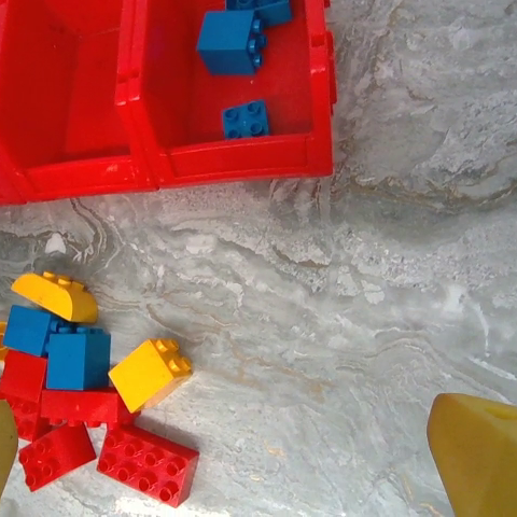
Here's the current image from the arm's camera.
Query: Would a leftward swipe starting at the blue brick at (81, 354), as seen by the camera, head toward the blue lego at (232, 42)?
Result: no
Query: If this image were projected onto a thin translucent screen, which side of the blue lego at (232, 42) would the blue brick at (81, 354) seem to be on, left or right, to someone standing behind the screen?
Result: right
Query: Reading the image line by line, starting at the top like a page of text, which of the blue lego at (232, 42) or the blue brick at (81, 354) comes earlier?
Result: the blue lego
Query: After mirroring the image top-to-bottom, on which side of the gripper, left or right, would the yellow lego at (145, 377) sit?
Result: left
